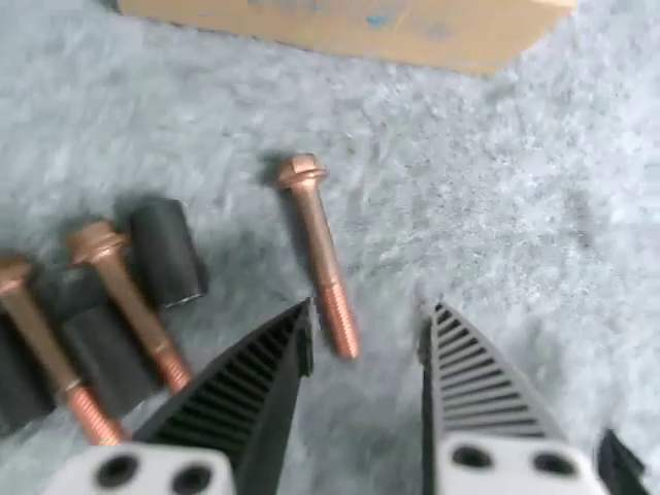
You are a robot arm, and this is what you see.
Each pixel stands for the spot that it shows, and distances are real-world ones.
Q1. So how far is the point at (240,162) from the point at (98,324)? Round it.
A1. 7 centimetres

Q2. Can you tell how far the point at (641,208) is from the camera? Round it.
A2. 21 centimetres

Q3. Please report the distance between the lens and the point at (98,324). Round it.
A3. 14 centimetres

Q4. depth of the point at (240,162)
Round it.
A4. 17 centimetres

Q5. Let me know the depth of the point at (24,249). Round it.
A5. 15 centimetres

Q6. So how far away from us is the point at (442,221) in this picture? Round it.
A6. 18 centimetres

Q7. Length of the straight line joining the point at (14,35) and the point at (24,249)? Round it.
A7. 7 centimetres

